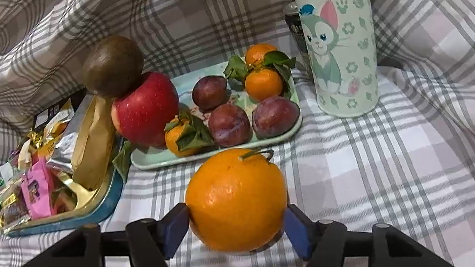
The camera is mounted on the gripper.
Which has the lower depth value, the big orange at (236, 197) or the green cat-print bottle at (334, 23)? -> The big orange.
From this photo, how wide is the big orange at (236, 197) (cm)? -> 5.5 centimeters.
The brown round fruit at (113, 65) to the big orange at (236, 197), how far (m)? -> 0.171 meters.
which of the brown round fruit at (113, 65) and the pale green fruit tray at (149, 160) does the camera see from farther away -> The pale green fruit tray.
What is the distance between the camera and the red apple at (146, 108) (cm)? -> 23.2 centimeters.
